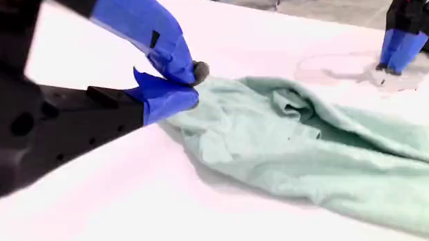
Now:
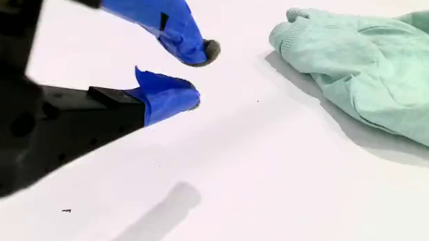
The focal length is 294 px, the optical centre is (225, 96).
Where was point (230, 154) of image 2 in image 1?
[109, 205]
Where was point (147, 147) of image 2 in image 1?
[28, 207]
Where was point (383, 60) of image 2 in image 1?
[224, 117]
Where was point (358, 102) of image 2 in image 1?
[203, 155]
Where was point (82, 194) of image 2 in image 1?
out of view
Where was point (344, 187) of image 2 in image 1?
[191, 220]
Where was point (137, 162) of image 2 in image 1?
[19, 224]
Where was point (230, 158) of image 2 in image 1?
[109, 208]
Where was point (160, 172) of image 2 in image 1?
[44, 231]
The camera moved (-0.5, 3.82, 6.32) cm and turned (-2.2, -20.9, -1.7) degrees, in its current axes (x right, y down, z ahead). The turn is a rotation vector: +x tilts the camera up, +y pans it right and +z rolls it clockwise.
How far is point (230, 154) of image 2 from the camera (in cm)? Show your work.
Match in image 1: (109, 205)
Lens distortion: too large to triangulate
Depth ≈ 16.5 cm
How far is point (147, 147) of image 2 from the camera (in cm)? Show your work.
Match in image 1: (28, 207)
Lens distortion: too large to triangulate
Depth ≈ 18.4 cm
